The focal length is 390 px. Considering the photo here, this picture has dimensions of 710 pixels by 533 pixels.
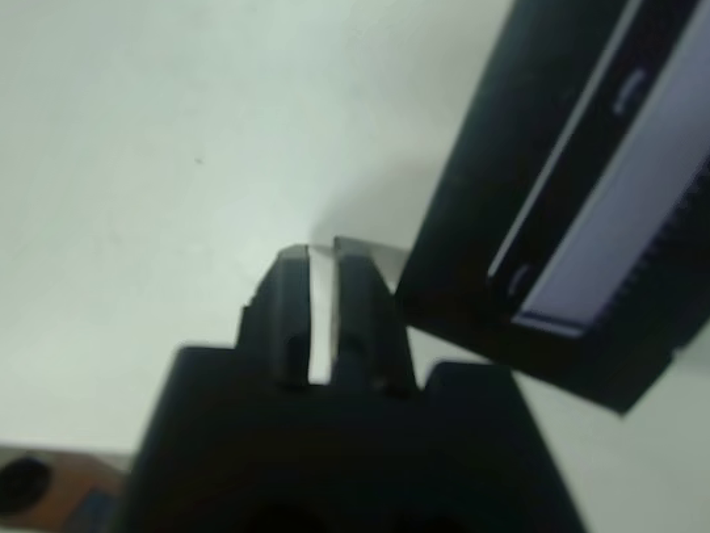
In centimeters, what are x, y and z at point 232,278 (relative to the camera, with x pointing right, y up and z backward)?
(-4.3, -0.4, -13.4)

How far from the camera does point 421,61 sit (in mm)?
94

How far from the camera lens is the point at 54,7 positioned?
11.2 centimetres

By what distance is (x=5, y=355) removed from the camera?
0.20 metres

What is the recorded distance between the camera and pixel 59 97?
123 mm

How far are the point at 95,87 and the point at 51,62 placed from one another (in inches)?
0.69

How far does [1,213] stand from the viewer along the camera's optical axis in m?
0.15

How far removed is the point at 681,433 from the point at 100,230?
0.664 feet

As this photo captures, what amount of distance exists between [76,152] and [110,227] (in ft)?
0.09

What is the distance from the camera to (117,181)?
0.432ft

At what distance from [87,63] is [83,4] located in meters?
0.02

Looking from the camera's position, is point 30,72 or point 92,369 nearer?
point 30,72

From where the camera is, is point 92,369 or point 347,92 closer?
point 347,92

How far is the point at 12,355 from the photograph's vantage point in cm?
19.7

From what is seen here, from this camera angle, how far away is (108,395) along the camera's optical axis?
0.598ft

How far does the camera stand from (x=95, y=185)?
13.5 centimetres

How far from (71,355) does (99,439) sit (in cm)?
5.9

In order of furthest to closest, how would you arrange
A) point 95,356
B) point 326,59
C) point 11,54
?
point 95,356
point 11,54
point 326,59

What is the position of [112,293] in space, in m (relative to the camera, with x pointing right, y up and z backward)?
(-0.101, -0.011, -0.153)

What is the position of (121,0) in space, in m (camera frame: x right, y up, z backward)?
(-0.066, 0.075, -0.106)

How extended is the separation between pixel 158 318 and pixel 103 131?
72 millimetres

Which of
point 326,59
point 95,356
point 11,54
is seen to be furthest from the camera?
point 95,356

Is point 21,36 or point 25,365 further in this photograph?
point 25,365
